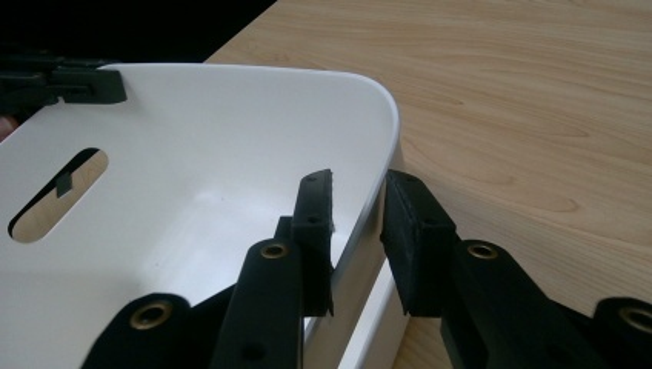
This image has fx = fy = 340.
the spot at (154, 162) distance from the spot at (462, 274) (m):
0.28
lens-to-spot at (276, 331) distance (m):
0.05
depth to the spot at (522, 131) (m):
0.27
farther object (the spot at (462, 274) | the spot at (42, 57)):
spot at (42, 57)
